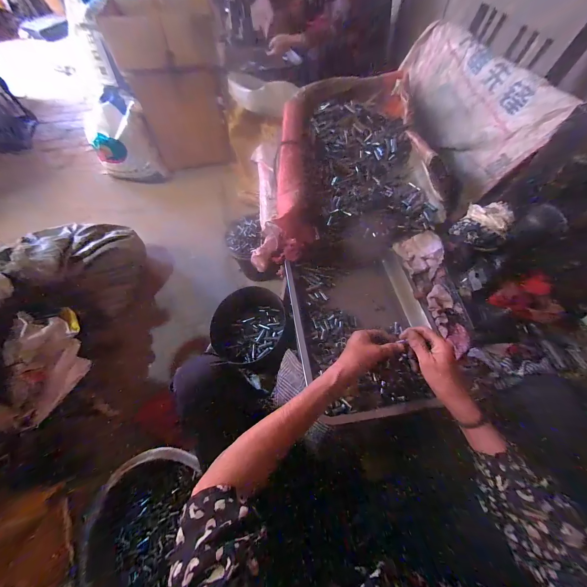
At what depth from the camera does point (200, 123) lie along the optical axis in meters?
1.39

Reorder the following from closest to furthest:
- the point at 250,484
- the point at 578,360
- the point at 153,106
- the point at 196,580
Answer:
the point at 196,580
the point at 250,484
the point at 578,360
the point at 153,106

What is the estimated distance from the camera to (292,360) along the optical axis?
1.699 ft

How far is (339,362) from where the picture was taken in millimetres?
372

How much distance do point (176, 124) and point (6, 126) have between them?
140.0 cm

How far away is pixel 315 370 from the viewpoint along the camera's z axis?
0.48 meters

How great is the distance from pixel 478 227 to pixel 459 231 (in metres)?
0.04

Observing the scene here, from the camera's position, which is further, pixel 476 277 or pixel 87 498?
pixel 87 498

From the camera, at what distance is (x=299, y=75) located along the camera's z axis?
134.3 cm

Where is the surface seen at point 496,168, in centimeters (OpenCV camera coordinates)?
(38.7, -23.9, 47.7)

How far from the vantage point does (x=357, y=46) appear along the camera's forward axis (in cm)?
123.0

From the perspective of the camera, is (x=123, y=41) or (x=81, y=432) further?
(x=123, y=41)

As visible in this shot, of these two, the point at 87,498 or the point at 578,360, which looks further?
the point at 87,498

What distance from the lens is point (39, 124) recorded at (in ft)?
6.21

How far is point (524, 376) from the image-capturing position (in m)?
0.44

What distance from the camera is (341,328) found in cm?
52.8

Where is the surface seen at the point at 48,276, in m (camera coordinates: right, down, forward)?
(-0.718, -0.049, 0.732)

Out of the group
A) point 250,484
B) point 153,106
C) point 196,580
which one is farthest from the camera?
point 153,106

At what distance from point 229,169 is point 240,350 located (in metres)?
1.28

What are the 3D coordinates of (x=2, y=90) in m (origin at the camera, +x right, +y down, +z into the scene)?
(-1.973, -1.375, 1.695)

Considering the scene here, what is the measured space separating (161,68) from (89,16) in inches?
14.77

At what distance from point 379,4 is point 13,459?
2093 mm

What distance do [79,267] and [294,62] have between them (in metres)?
1.42
